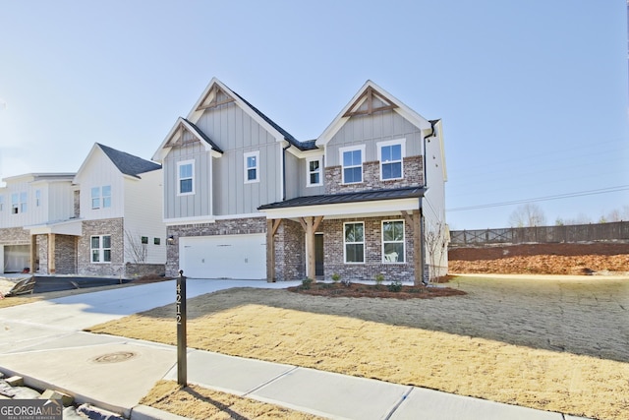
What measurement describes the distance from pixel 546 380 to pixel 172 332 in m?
6.68

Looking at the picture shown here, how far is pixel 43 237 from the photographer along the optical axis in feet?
80.0

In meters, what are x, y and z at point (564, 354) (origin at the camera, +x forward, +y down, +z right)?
(5.60, 2.17, 3.75)

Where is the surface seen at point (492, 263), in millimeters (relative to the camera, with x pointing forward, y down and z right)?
(24906, 3538, 11892)

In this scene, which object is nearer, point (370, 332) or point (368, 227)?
point (370, 332)

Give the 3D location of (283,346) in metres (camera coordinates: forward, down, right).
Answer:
(6.52, 2.39, -0.54)

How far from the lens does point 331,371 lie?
210 inches

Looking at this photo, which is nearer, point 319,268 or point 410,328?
point 410,328

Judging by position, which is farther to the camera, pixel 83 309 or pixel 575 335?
pixel 83 309

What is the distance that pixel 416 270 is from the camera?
1312 cm

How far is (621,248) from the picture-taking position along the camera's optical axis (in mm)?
23328

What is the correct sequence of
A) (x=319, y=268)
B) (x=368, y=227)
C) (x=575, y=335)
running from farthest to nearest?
(x=319, y=268) > (x=368, y=227) > (x=575, y=335)

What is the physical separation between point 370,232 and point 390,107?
17.4ft

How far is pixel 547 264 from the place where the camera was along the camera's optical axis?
23.4 metres

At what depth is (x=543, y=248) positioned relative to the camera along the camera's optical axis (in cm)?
2580

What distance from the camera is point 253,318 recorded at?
8.67 meters

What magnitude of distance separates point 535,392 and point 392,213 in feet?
35.9

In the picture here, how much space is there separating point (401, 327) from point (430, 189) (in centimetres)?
1011

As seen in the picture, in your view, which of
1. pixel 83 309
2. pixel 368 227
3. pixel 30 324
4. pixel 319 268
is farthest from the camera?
pixel 319 268

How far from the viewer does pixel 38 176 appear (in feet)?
82.5

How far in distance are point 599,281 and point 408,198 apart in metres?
10.4

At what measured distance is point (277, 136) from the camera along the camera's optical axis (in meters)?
17.1

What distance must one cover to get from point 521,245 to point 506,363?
25.1 metres
